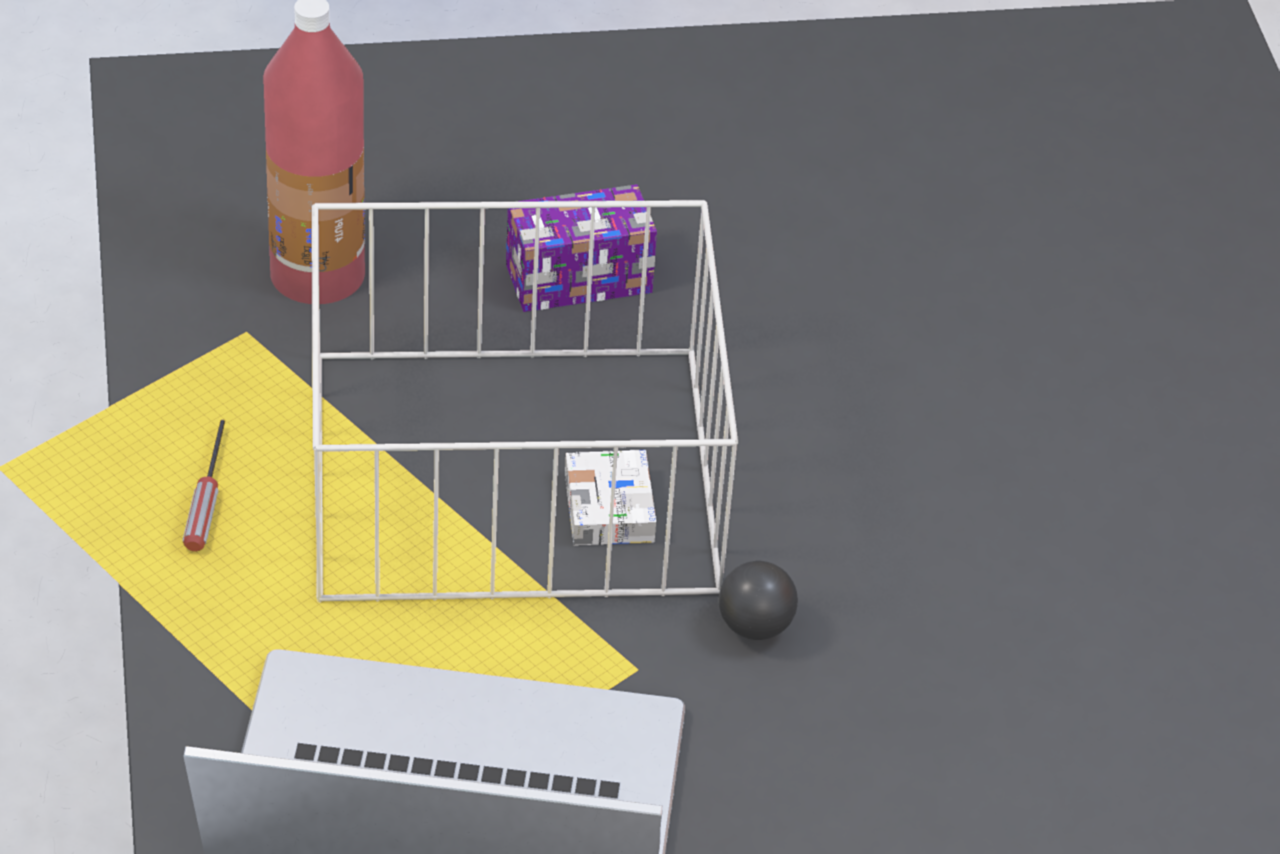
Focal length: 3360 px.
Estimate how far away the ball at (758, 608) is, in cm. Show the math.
Physical size ≈ 6.5 cm
Edges: (758, 561), (758, 639)
Size in pixels = 639 - 561 = 78 px
Distance from the camera = focal length · physical size / size in pixels = 3360 · 6.5 / 78 = 280.0 cm
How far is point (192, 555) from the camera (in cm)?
287.0
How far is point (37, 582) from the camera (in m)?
3.715
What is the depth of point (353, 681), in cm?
276.3
